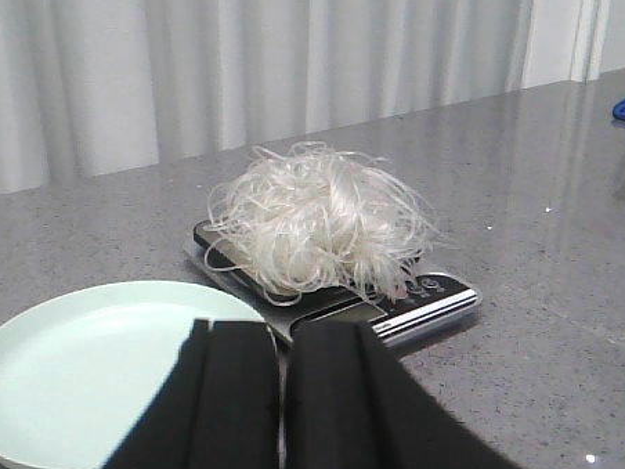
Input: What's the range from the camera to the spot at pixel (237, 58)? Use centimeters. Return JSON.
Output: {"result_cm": 81.6}
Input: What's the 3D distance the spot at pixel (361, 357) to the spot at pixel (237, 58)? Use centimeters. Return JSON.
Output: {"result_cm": 75.4}
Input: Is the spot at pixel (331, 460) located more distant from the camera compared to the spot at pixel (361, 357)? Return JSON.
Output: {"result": false}
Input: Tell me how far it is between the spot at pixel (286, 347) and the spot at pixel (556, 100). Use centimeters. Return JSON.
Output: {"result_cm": 81.1}
